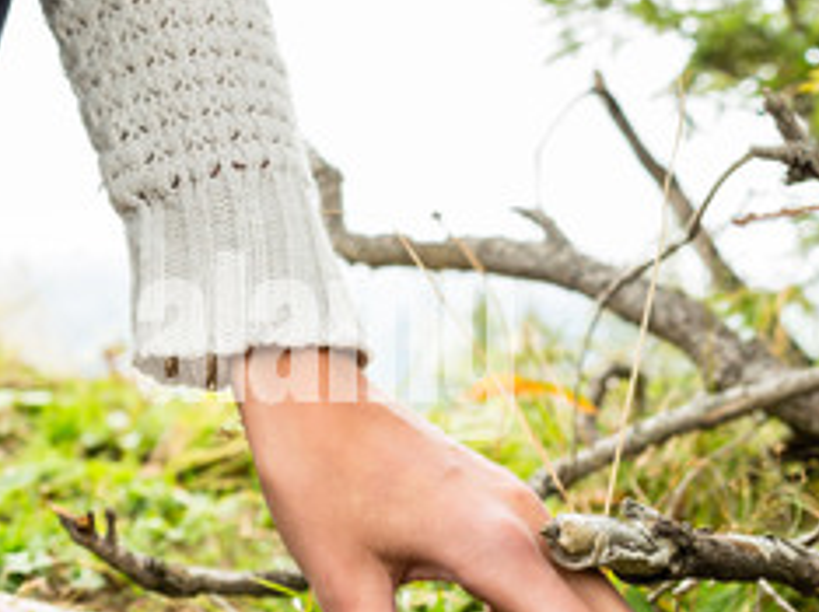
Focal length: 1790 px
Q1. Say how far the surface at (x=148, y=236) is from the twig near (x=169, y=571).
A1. roughly 23.5 centimeters

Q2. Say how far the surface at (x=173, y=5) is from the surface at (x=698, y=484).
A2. roughly 48.0 centimeters

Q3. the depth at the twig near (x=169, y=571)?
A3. roughly 80.8 centimeters

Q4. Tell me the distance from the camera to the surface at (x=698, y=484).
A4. roughly 97.7 centimeters

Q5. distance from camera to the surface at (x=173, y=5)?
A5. roughly 61.4 centimeters

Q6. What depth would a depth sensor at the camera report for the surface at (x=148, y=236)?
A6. roughly 61.6 centimeters

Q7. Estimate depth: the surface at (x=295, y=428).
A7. roughly 57.6 centimeters

